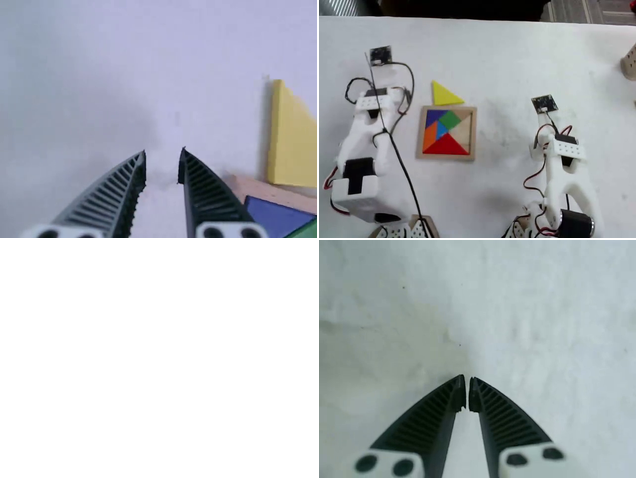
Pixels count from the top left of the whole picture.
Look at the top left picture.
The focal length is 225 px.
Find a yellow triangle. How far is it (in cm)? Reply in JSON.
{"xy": [289, 144], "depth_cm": 14.7}
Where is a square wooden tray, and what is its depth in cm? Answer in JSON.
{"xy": [250, 187], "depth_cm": 14.0}
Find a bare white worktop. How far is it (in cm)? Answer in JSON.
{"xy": [90, 69], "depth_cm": 14.9}
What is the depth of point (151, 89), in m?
0.150
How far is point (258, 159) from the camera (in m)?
0.151
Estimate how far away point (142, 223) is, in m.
0.149
